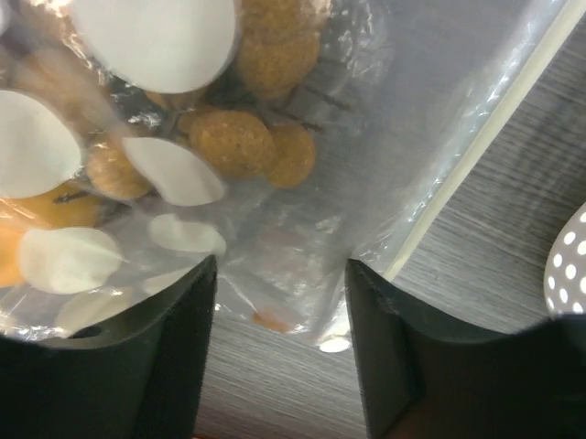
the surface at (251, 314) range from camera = 8 inches
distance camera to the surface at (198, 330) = 4 inches
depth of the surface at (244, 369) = 8 inches
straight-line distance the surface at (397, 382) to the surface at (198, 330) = 2 inches
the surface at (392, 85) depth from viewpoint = 6 inches
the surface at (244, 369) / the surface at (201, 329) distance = 5 inches
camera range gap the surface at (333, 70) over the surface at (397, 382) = 3 inches
